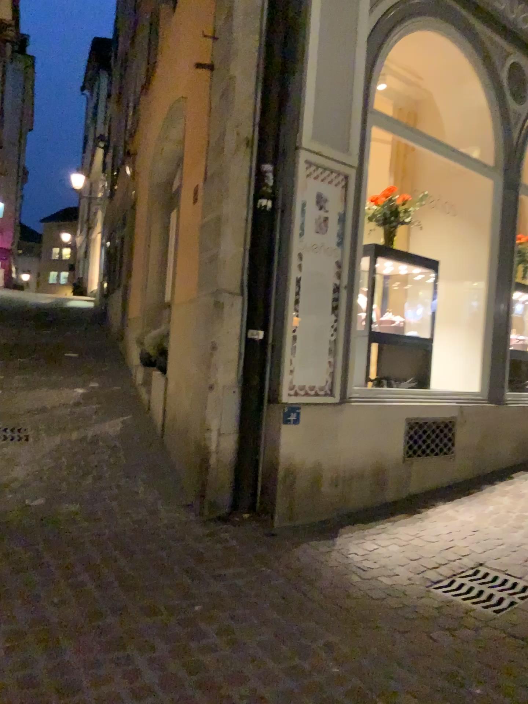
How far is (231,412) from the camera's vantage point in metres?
3.73

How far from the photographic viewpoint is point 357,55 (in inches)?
156

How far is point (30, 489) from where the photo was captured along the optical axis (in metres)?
3.70

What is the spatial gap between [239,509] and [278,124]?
249 centimetres

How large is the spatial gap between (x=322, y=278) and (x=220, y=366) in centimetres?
90

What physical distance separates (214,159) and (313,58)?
0.91 m

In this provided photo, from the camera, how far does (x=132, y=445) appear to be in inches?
191

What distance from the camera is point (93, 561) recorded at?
9.24 feet

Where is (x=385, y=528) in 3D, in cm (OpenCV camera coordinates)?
(78, 118, 376)

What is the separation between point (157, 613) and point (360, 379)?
2.56 meters

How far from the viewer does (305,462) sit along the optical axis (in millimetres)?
3812

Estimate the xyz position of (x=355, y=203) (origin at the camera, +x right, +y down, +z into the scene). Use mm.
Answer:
(625, -958, 3986)

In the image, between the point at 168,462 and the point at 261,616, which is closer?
the point at 261,616

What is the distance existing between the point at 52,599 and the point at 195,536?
3.21ft

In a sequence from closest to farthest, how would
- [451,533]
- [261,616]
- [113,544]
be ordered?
1. [261,616]
2. [113,544]
3. [451,533]

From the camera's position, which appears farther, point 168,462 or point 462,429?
point 462,429

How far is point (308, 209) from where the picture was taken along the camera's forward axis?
12.6ft

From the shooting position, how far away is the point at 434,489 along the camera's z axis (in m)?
4.76

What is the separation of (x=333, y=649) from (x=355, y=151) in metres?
3.05

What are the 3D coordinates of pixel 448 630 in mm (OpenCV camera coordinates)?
(784, 1207, 2477)

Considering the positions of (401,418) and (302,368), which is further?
(401,418)

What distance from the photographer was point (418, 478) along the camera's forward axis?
15.3 feet

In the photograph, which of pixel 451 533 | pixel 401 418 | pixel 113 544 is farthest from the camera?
pixel 401 418
